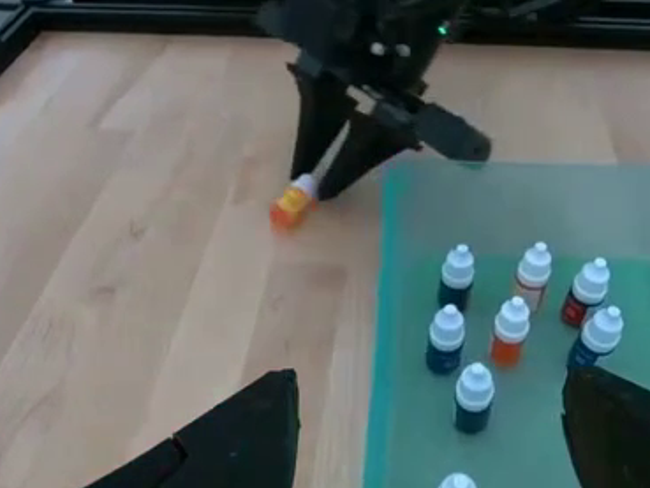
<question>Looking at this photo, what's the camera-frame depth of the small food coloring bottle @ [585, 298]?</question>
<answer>It's about 307 mm away.</answer>
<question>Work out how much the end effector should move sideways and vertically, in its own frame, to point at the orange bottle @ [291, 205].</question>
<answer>It's 65 mm to the left and 27 mm down.</answer>
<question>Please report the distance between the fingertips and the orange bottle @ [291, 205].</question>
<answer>286 mm, roughly.</answer>
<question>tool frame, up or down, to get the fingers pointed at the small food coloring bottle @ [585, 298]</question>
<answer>Shift down.</answer>
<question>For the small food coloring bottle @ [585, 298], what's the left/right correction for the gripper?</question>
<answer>Estimate: 104 mm to the right.</answer>
